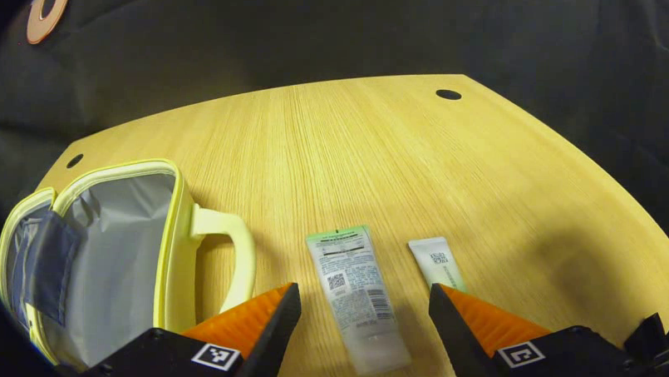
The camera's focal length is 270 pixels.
point (x=327, y=240) or point (x=391, y=317) in front: point (x=391, y=317)
camera depth of point (x=558, y=235): 21.7 centimeters
point (x=248, y=331) depth: 9.5 centimeters
farther from lens, point (x=234, y=113) or point (x=534, y=295): point (x=234, y=113)
